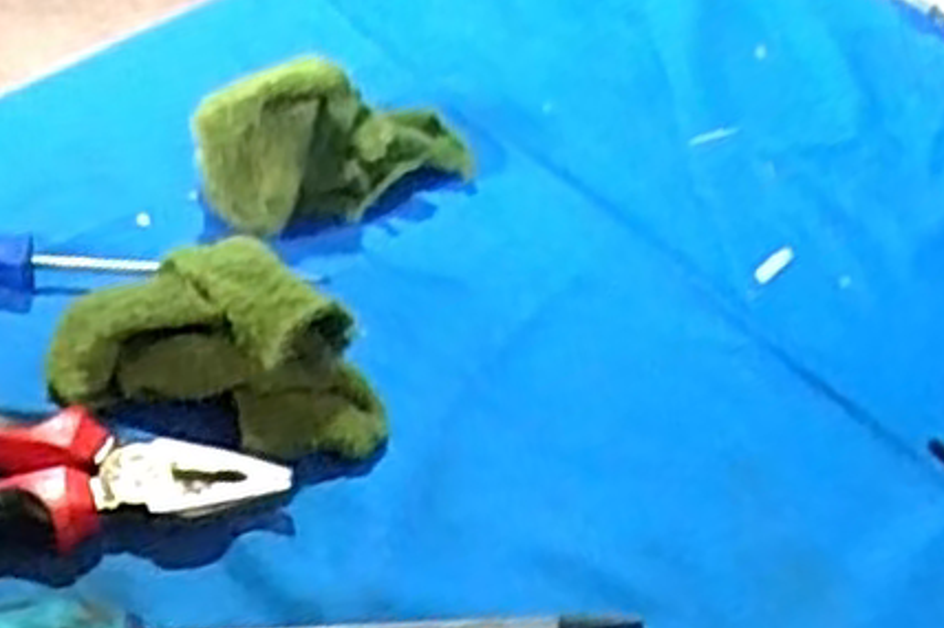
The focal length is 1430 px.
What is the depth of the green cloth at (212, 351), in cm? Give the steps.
Endpoints: (50, 338), (387, 423)
Actual span ≈ 11.2 cm
Span in the image = √((387 - 50)² + (423 - 338)²) = 348 px
Distance from the camera = focal length · actual span / span in the image = 1430 · 11.2 / 348 = 46.0 cm
